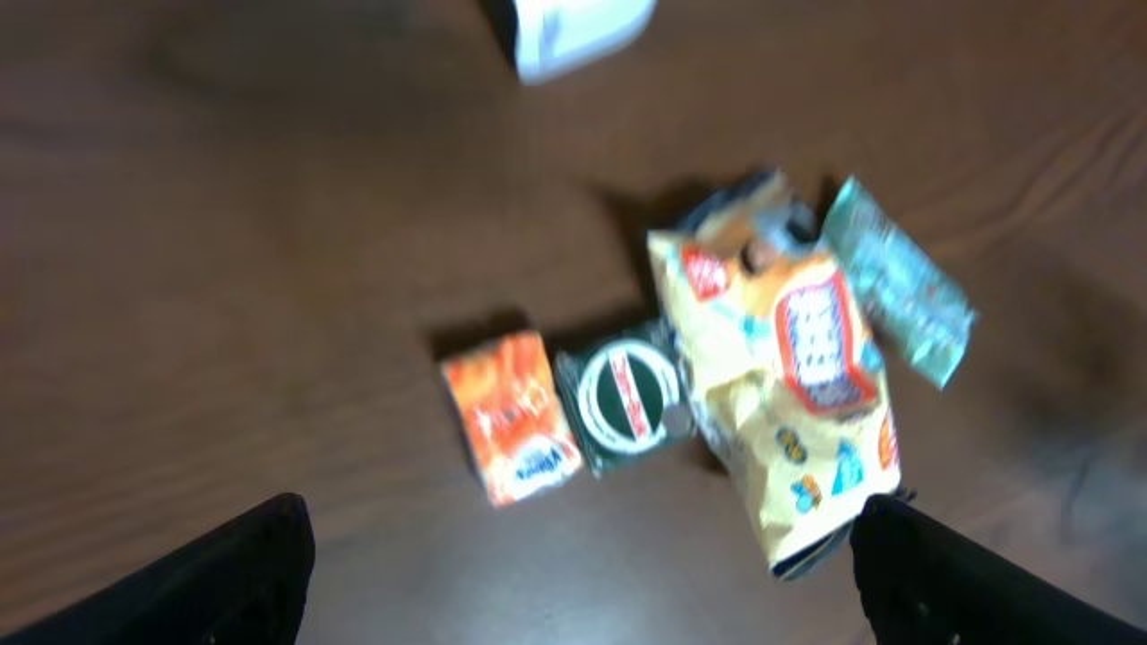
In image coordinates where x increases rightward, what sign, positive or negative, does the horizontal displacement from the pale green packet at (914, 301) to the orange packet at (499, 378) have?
negative
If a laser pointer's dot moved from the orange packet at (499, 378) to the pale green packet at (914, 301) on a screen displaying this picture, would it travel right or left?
right
